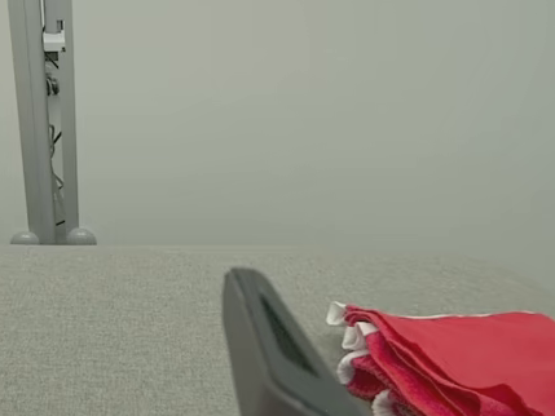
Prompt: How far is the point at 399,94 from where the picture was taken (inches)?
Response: About 31.6 inches from the camera.

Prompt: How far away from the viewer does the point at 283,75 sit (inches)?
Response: Estimated at 30.2 inches.

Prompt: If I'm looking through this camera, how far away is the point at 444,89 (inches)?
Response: Somewhere near 31.9 inches.

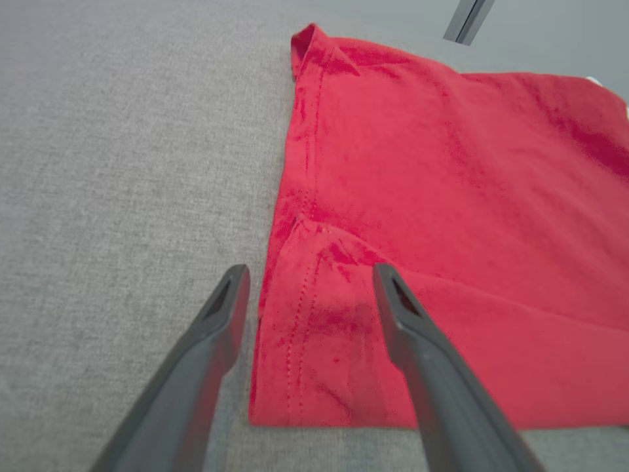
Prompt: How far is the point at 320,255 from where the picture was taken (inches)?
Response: About 5.3 inches from the camera.

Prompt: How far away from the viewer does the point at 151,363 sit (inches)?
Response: Estimated at 4.4 inches.

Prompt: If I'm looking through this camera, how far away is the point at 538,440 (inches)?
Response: Somewhere near 4.7 inches.

